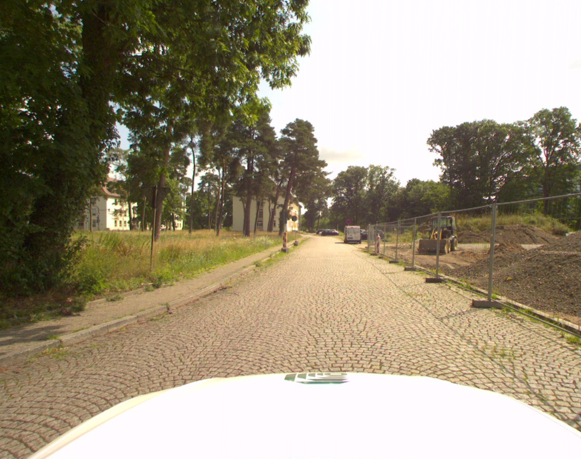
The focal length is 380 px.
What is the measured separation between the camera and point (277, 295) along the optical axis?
8791 mm

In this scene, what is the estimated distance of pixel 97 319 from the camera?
6.67m

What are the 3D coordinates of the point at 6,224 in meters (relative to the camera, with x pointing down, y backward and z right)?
(-0.08, -7.41, -5.23)

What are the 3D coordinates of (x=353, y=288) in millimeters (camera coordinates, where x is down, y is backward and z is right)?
(1462, -9530, 1598)

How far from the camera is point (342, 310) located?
7.02 m

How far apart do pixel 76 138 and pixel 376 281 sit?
8057 millimetres

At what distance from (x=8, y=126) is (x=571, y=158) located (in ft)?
290

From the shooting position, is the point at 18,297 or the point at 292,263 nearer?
the point at 18,297

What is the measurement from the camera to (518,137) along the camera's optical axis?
76.1 metres

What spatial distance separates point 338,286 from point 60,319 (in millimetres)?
6052

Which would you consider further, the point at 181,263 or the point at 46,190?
the point at 181,263

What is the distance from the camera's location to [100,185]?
756 centimetres

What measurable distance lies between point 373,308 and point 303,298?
69.4 inches

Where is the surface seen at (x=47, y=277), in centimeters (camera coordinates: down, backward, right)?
(91, -774, -470)

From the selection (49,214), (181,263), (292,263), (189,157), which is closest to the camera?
(49,214)

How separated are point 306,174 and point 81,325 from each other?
53868mm

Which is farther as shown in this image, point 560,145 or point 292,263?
point 560,145

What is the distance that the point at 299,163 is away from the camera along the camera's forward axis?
61359 millimetres

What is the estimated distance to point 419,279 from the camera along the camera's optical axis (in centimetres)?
1128

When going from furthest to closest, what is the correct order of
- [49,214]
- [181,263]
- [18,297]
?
[181,263] > [49,214] > [18,297]

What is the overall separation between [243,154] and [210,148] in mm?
19065

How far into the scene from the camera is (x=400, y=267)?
15.4m

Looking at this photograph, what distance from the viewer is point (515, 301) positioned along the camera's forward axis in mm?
7475
